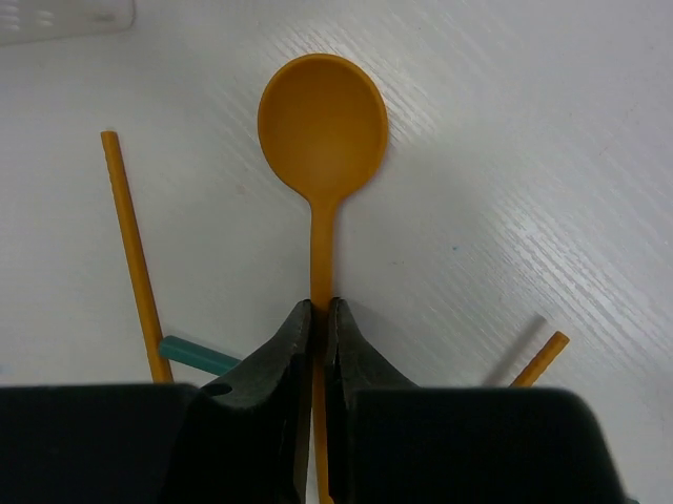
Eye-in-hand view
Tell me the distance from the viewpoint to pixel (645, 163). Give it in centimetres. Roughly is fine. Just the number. 12
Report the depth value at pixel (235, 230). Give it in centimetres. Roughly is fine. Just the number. 15
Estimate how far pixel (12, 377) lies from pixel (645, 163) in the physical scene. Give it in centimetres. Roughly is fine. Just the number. 25
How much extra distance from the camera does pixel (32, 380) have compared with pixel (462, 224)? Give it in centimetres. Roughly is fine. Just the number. 4
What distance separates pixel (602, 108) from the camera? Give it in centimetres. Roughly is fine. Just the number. 12
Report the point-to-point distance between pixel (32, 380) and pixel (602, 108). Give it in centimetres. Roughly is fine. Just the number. 24
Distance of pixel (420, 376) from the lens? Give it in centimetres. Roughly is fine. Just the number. 15
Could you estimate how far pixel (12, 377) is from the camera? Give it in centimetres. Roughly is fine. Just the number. 18
